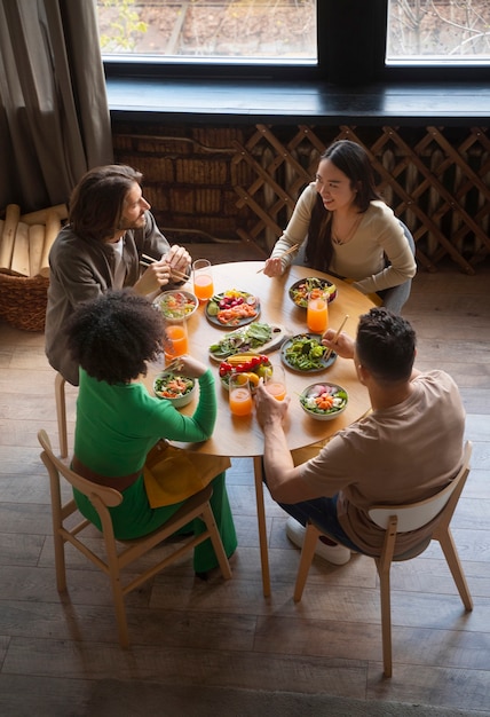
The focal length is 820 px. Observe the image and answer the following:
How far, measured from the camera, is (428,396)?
2.16 metres

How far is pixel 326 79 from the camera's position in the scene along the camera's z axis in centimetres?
416

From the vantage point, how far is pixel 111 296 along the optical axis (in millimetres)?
2320

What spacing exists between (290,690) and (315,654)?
0.15 meters

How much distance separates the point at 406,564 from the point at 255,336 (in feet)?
3.18

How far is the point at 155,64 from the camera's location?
4.27 metres

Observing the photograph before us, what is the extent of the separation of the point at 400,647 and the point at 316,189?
1.63 metres

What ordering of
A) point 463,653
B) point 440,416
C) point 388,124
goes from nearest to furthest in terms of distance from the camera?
point 440,416 < point 463,653 < point 388,124

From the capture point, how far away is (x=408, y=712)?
8.08 feet

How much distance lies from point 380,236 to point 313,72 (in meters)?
1.55

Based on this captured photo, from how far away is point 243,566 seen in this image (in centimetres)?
292

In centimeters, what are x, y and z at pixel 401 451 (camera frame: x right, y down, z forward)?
(40, 24, 212)

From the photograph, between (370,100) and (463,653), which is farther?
(370,100)

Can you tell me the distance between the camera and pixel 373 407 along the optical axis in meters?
2.21

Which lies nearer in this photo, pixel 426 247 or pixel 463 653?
pixel 463 653

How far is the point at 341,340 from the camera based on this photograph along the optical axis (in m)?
2.65

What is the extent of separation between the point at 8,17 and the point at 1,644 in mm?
2692

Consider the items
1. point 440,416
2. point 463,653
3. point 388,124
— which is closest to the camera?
point 440,416

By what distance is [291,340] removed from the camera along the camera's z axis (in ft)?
9.01

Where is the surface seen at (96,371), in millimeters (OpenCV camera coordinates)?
(-402, 36, 2215)

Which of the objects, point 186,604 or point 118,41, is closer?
point 186,604

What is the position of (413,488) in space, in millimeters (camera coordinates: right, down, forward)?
(453, 349, 2193)

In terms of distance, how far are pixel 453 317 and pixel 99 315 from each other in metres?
2.19
